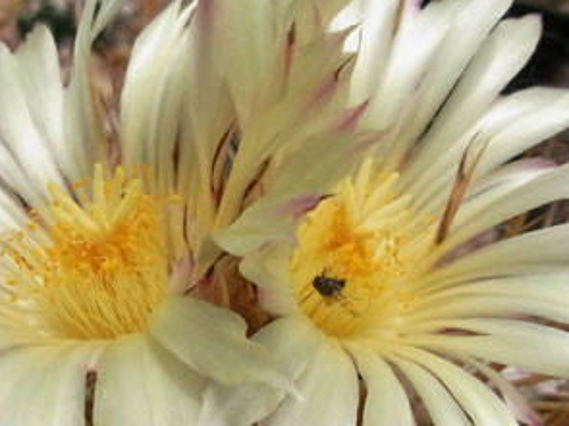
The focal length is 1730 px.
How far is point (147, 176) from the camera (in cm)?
24.7
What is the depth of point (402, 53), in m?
0.254
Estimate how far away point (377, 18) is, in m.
0.251
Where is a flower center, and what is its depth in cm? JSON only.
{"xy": [99, 255], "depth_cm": 23.7}
